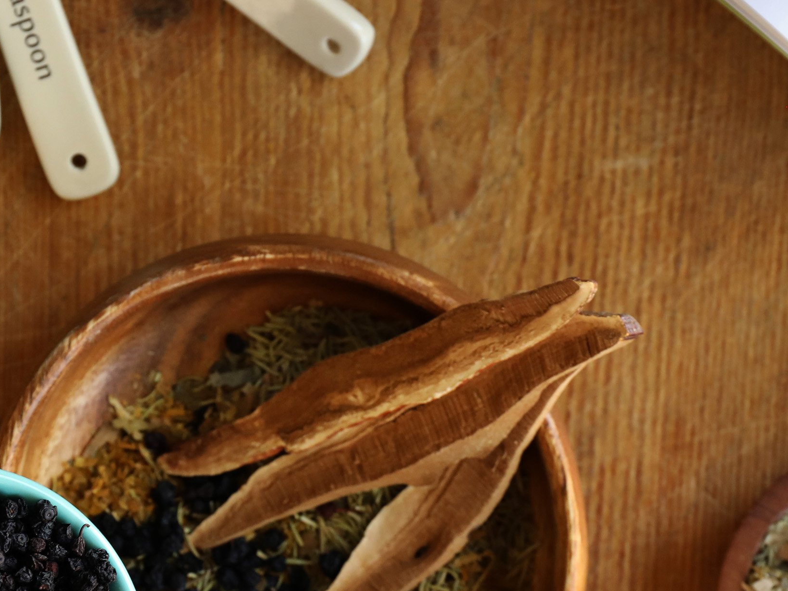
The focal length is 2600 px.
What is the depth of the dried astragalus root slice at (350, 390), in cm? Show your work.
Edges: (163, 467), (594, 291)
Physical span ≈ 11.8 cm
Apparent span = sqrt((594 - 163)^2 + (467 - 291)^2) = 466 px
Depth = focal length * physical span / apparent span = 2600 * 11.8 / 466 = 65.8 cm
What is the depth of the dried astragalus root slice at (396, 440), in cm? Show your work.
Edges: (195, 545), (640, 332)
Physical span ≈ 12.8 cm
Apparent span = sqrt((640 - 195)^2 + (545 - 332)^2) = 493 px
Depth = focal length * physical span / apparent span = 2600 * 12.8 / 493 = 67.5 cm
